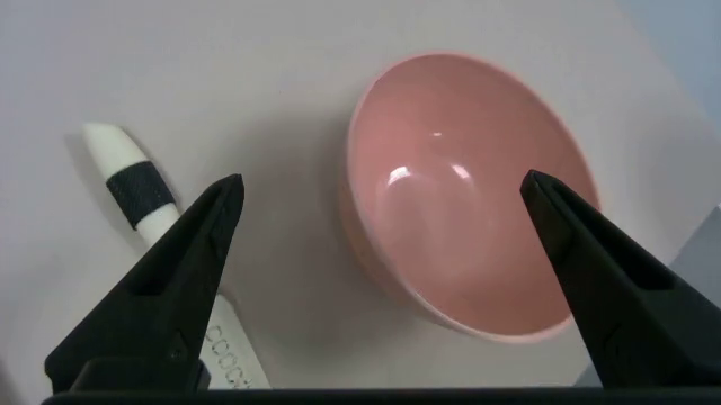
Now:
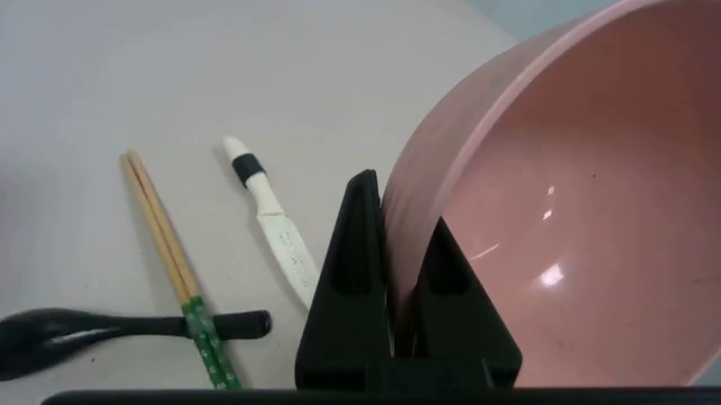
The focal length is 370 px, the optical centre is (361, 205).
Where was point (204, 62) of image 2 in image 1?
out of view
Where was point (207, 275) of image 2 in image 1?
out of view
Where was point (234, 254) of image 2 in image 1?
hidden
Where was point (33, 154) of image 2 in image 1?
out of view
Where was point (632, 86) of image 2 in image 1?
out of view
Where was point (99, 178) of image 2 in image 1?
out of view
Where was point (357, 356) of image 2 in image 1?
on the gripper
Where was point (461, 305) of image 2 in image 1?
on the gripper
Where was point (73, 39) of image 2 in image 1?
out of view
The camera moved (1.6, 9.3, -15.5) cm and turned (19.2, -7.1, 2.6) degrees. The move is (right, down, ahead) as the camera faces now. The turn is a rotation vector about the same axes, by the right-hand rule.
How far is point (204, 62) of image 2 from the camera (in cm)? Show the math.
Same point in image 1: out of view, so can't triangulate
Depth by eye ≈ 47.7 cm
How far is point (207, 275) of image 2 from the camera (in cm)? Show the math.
Same point in image 1: out of view, so can't triangulate
Depth by eye ≈ 28.5 cm
